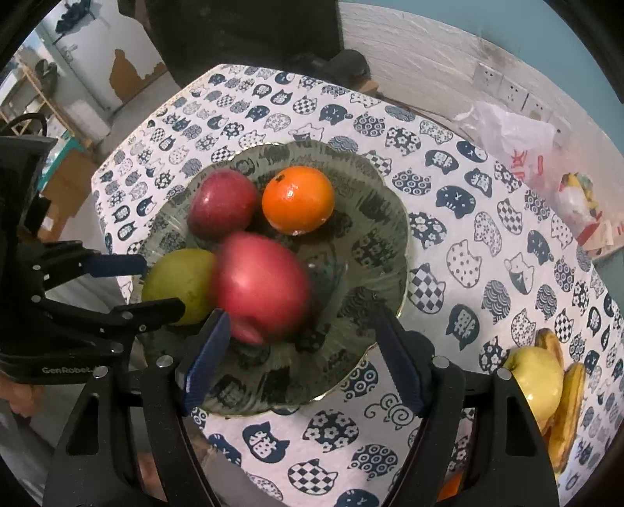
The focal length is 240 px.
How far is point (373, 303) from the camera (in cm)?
17.3
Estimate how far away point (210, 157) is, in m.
0.316
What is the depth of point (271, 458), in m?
0.136
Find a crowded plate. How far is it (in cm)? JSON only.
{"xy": [382, 218], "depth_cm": 20.9}
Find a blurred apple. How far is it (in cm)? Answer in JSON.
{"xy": [261, 285], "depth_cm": 14.3}
